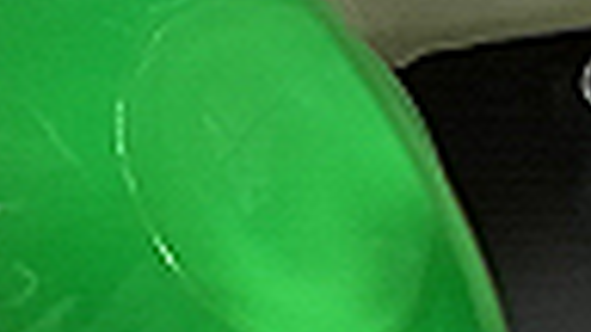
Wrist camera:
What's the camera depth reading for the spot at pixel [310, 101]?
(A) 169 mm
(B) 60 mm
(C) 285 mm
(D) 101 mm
(A)
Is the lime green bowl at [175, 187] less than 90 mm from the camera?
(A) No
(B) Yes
(A)
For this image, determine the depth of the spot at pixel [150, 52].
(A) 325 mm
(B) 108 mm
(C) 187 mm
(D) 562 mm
(C)
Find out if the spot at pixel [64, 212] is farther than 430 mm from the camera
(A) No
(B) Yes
(A)
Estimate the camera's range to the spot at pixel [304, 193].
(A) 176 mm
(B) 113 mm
(A)
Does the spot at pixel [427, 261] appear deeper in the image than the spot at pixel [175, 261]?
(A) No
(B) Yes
(A)
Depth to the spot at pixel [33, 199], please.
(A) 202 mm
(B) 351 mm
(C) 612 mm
(A)
